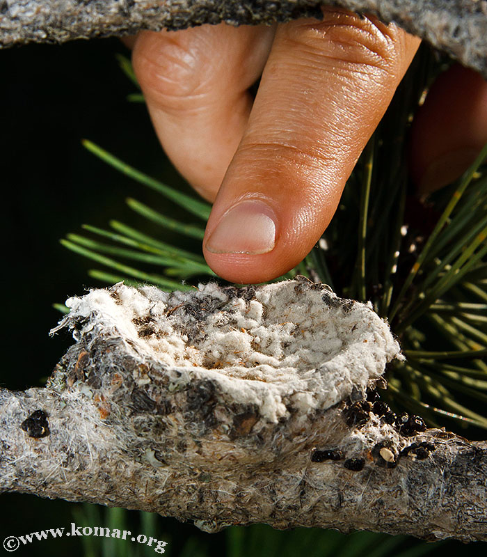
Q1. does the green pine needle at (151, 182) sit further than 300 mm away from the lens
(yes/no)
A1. No.

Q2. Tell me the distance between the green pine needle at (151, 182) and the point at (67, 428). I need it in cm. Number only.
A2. 6

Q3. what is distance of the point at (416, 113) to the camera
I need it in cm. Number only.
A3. 16

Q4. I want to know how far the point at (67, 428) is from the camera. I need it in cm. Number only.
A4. 11

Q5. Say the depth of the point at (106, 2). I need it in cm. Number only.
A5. 10

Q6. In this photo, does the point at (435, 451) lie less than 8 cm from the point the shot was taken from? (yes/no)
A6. No.

